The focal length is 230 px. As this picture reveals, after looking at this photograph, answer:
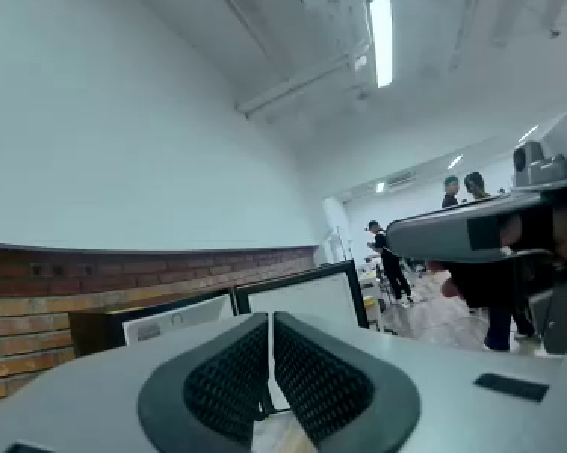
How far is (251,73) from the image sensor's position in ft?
6.392

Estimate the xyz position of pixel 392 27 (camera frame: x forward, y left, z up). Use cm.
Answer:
(140.7, -93.9, 162.9)

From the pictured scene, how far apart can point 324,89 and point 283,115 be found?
1.966 ft

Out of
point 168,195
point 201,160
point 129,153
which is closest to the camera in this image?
point 129,153

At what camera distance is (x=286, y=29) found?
5.521 feet

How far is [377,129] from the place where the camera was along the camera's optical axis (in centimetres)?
309.1

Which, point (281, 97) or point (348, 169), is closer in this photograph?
point (281, 97)

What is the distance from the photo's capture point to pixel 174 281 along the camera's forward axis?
1.034 m

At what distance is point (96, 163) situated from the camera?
0.652 meters

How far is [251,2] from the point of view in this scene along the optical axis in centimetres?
133.4

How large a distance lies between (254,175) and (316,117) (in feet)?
5.711

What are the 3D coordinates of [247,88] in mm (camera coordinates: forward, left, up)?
(2117, 370, 1449)

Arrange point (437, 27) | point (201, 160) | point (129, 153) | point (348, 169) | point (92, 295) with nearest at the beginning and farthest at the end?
point (92, 295)
point (129, 153)
point (201, 160)
point (437, 27)
point (348, 169)

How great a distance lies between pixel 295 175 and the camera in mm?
3211

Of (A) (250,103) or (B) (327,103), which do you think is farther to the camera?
(B) (327,103)

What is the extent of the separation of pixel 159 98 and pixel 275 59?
1393 mm

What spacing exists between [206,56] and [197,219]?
5.030 ft

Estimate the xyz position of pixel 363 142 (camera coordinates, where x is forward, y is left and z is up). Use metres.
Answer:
(3.169, -1.203, 1.232)

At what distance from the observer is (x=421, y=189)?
4.429 meters

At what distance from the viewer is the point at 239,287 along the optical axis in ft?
2.380

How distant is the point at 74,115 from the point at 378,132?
3469 mm

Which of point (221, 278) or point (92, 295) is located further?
point (221, 278)

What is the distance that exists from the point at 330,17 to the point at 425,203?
4068mm
